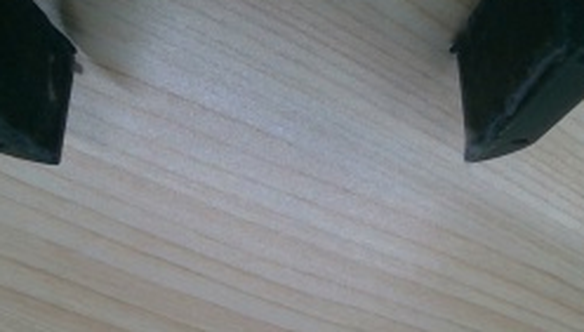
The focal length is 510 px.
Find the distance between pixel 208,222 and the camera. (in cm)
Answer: 15.2 centimeters
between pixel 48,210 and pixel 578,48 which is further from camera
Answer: pixel 48,210
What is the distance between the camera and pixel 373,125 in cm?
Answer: 13.6 centimeters
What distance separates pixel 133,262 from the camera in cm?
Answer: 16.0 centimeters
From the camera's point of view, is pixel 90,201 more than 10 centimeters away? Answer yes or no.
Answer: yes
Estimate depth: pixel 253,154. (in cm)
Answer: 14.1 centimeters
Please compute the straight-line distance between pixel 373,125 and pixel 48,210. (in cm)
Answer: 9.8 centimeters
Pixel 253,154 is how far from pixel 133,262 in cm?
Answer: 5.5 centimeters
